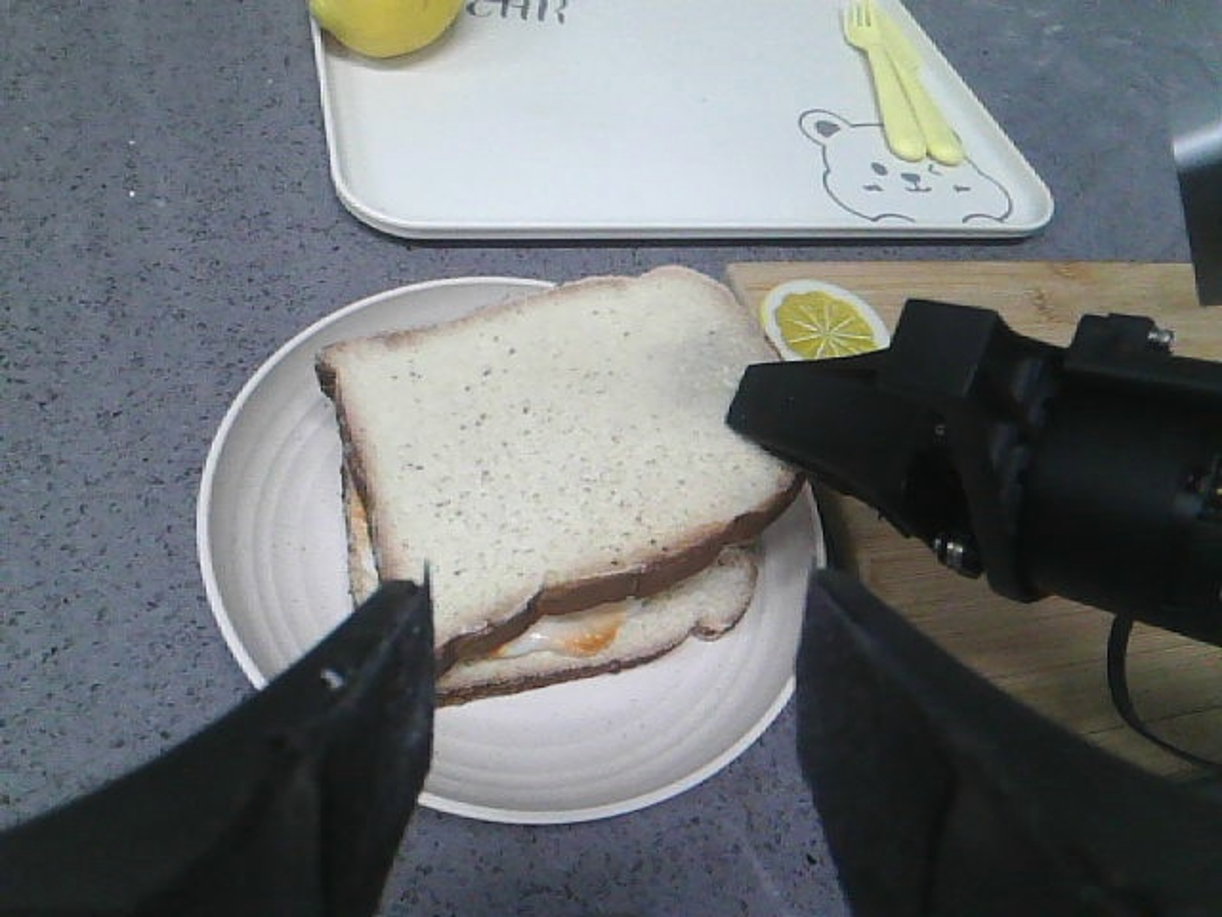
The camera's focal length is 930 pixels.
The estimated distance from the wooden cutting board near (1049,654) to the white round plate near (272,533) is 26.0cm.
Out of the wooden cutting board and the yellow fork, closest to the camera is the wooden cutting board.
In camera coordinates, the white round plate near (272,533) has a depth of 29.2cm.
